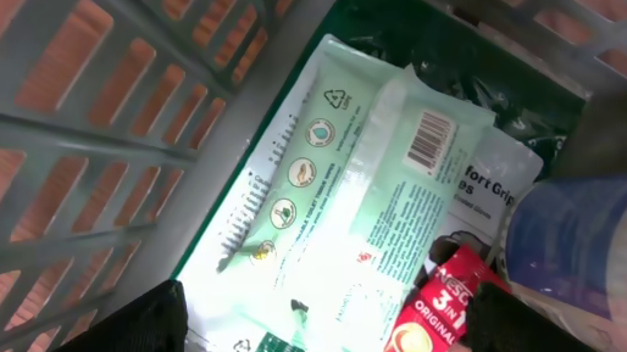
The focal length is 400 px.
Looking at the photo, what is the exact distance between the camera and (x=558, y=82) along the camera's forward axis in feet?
0.657

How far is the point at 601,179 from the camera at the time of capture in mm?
159

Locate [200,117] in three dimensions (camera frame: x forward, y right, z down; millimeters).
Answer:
(164, -46, -24)

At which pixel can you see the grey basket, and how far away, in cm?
(116, 124), 11.4 cm

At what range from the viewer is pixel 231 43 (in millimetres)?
149

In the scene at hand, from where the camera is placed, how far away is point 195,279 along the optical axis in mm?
193

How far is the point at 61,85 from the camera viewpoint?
8.6 centimetres

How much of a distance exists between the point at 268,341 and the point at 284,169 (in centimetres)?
8.2

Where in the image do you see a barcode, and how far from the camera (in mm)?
(432, 140), 175 mm

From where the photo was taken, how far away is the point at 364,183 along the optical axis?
170mm

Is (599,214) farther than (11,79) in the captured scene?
Yes

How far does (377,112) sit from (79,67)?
4.60 inches

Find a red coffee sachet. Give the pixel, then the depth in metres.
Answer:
(433, 319), 0.183 metres

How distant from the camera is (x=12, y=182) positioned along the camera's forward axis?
9.1cm

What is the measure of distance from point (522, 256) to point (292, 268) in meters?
0.103

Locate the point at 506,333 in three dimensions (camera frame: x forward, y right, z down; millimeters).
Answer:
(77, 38, 31)

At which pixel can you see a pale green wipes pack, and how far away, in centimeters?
(348, 222), 16.9 centimeters

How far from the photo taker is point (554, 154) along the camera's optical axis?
199 mm

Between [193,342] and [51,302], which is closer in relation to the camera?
[51,302]

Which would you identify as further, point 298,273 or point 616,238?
point 298,273

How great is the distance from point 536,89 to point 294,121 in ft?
0.414
